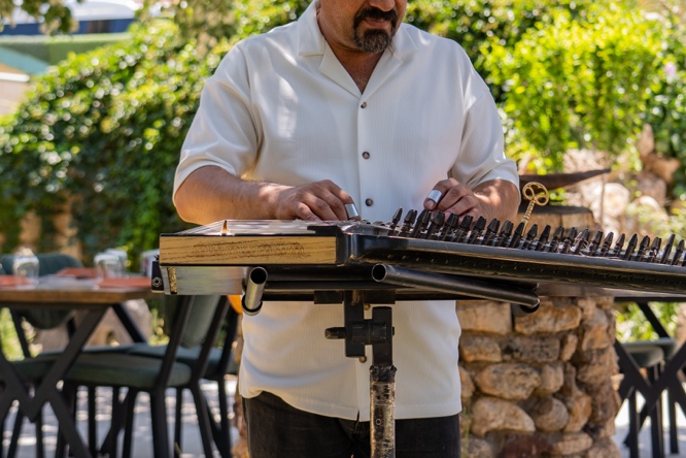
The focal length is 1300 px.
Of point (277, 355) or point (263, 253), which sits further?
point (277, 355)

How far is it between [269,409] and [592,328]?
2471 millimetres

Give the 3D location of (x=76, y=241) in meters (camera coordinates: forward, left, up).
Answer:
(11.66, 2.38, -0.11)

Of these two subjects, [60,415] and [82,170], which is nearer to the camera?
[60,415]

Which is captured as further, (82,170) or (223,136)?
(82,170)

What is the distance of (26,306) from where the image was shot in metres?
5.57

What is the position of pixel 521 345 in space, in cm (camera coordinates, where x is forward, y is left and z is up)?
(459, -63, -41)

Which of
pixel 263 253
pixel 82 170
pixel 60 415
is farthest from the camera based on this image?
pixel 82 170

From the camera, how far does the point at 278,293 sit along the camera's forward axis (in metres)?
2.05

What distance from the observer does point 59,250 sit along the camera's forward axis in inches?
465

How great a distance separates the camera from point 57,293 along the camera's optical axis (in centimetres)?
544

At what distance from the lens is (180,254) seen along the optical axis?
6.34 ft

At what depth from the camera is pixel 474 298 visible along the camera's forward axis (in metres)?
2.04

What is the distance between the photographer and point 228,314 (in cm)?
664

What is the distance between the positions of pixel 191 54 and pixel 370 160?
892 centimetres

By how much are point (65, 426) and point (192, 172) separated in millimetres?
3345

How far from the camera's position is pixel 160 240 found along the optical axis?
193 cm

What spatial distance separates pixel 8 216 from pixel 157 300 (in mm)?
3063

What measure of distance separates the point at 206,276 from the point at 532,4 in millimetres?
8625

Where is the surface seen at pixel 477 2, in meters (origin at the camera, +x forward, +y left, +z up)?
(10.37, -1.08, 1.82)

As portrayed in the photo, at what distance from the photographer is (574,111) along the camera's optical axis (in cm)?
785

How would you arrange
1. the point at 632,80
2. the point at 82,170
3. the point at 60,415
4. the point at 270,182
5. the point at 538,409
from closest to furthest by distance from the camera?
the point at 270,182, the point at 538,409, the point at 60,415, the point at 632,80, the point at 82,170

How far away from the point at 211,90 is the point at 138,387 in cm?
326
